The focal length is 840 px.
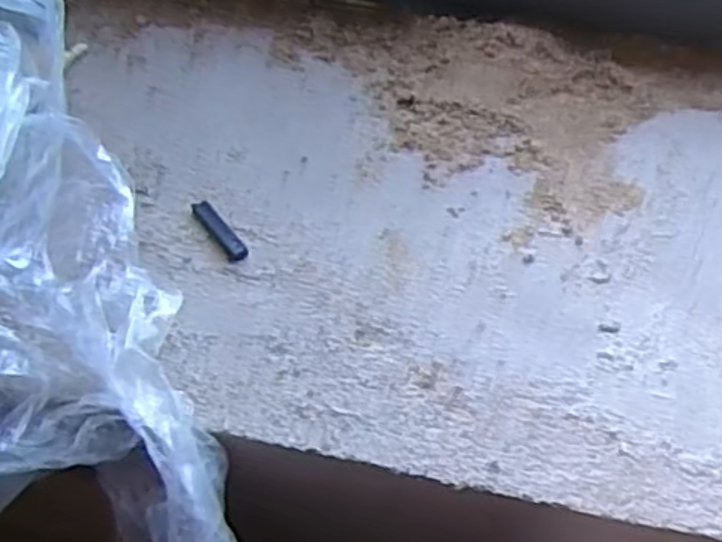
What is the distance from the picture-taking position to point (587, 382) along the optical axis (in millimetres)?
352

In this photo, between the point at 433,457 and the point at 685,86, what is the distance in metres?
0.217

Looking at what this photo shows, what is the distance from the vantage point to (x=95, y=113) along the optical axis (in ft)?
1.302

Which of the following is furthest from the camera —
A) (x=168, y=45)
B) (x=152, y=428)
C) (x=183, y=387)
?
(x=168, y=45)

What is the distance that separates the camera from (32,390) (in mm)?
319

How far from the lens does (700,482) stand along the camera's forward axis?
337 millimetres

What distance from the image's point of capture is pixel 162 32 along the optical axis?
1.370ft

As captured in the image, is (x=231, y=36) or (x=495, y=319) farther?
(x=231, y=36)

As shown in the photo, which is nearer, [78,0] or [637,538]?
[78,0]

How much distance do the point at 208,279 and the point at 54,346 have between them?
73 millimetres

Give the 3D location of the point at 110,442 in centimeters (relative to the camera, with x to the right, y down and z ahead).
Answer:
(-10.3, 7.0, 33.6)

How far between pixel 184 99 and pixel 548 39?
0.176m

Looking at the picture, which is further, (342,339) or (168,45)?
(168,45)

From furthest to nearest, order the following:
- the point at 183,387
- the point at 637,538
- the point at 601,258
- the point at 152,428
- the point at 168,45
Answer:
the point at 637,538 > the point at 168,45 > the point at 601,258 > the point at 183,387 > the point at 152,428

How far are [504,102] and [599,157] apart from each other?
0.168 feet

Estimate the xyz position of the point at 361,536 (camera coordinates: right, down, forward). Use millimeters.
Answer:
(1, 608, 1903)

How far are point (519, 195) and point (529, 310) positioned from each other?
0.055 meters

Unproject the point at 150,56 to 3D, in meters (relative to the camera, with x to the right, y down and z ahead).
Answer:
(-0.105, -0.107, 0.412)

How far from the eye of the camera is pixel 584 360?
356 mm

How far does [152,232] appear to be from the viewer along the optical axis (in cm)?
37.0

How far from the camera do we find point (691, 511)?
0.332m

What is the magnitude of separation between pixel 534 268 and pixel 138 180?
0.181 m

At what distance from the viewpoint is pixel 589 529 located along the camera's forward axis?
1967 mm
